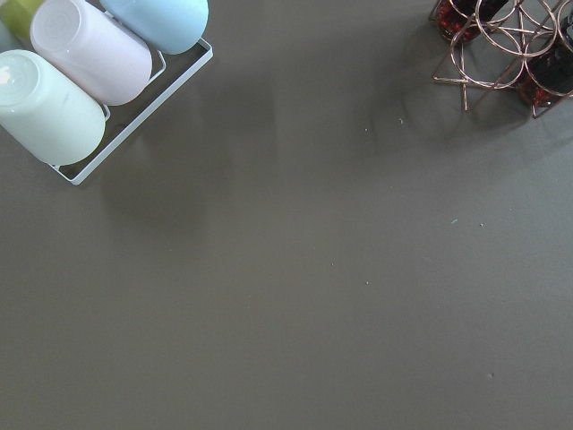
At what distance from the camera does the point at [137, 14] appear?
Around 0.366 metres.

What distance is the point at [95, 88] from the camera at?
It's roughly 0.377 metres from the lens.

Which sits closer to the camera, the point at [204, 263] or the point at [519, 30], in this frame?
The point at [204, 263], I think.

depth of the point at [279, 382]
Estimated at 0.425 metres.

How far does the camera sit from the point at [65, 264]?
It's about 0.439 metres away.

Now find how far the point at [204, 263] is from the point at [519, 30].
That's roughly 0.505 metres.

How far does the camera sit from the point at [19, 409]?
Estimated at 0.401 metres.

